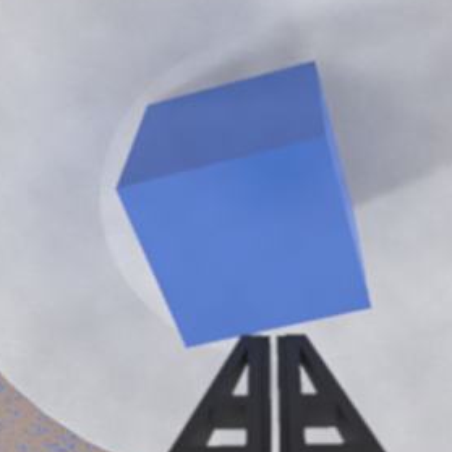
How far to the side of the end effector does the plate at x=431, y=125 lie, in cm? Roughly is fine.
right by 4 cm
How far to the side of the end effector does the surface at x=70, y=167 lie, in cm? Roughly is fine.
left by 6 cm
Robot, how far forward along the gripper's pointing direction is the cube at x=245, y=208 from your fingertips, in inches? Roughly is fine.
approx. 1 in
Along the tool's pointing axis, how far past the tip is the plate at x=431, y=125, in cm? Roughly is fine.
approx. 7 cm
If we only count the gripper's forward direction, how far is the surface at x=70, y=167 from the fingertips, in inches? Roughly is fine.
approx. 3 in
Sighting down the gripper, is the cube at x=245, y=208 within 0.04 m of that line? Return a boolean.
true
